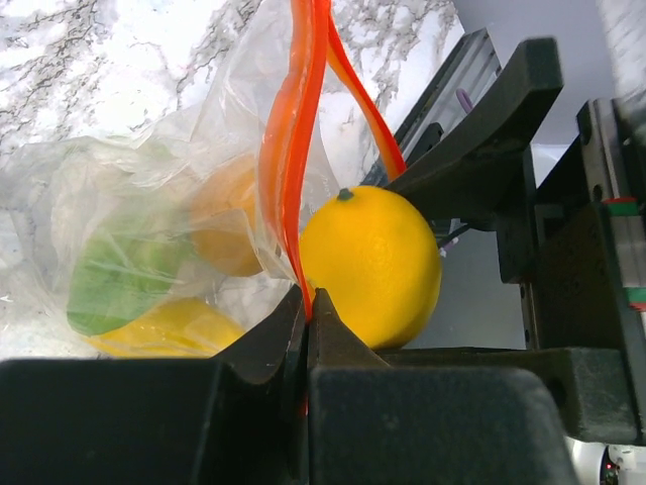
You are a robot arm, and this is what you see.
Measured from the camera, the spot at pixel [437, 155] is 0.166 meters away.
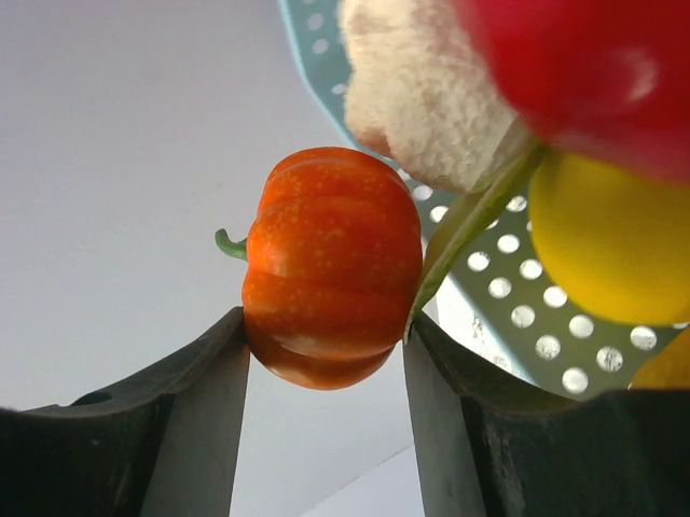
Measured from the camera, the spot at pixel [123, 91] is 0.259 meters away.
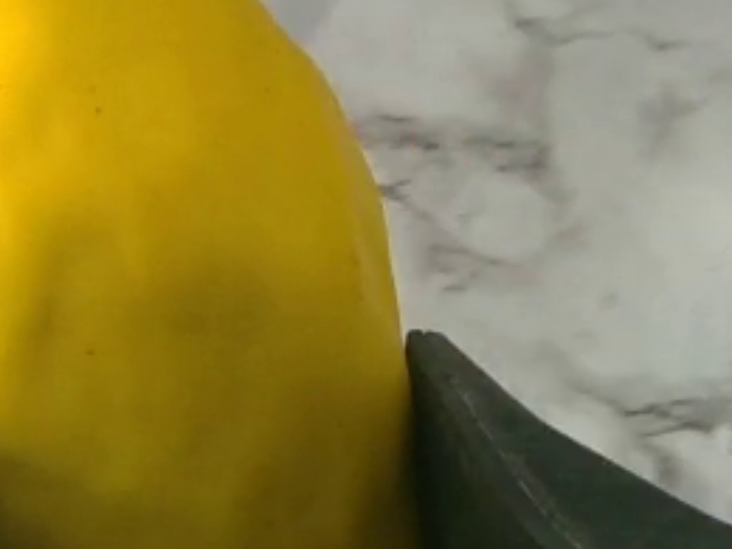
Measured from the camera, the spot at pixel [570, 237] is 0.323 meters away.
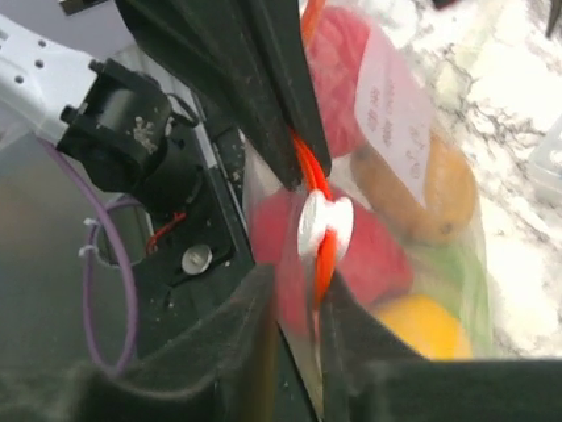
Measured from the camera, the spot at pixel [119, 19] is 0.681 meters away.
